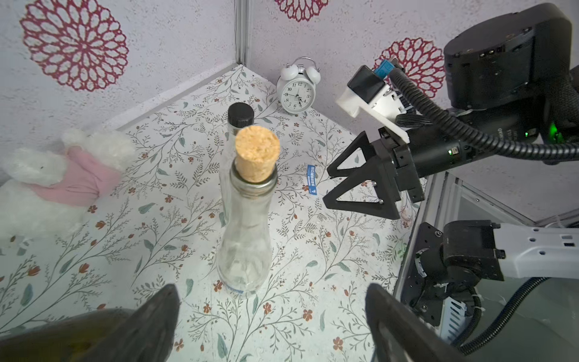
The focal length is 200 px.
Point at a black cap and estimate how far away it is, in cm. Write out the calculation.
Location: (240, 112)
Endpoints: (227, 115), (254, 115)
Size in pixels = 254 - 227 = 27 px
Real size ≈ 2.8 cm
Depth = focal length × real size / size in pixels = 200 × 2.8 / 27 = 20.7 cm
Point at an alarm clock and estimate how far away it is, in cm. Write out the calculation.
Location: (298, 79)
Endpoints: (278, 79), (315, 90)
Size in pixels = √((315 - 278)² + (90 - 79)²) = 39 px
Real size ≈ 10.7 cm
Depth = focal length × real size / size in pixels = 200 × 10.7 / 39 = 54.9 cm
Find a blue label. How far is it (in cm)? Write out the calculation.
Location: (310, 175)
Endpoints: (310, 165), (312, 194)
Size in pixels = √((312 - 310)² + (194 - 165)²) = 29 px
Real size ≈ 7.3 cm
Depth = focal length × real size / size in pixels = 200 × 7.3 / 29 = 50.3 cm
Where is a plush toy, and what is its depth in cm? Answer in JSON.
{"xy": [49, 194], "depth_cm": 30.2}
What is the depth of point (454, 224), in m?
0.363
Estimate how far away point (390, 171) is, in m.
0.204
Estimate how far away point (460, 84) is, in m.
0.193
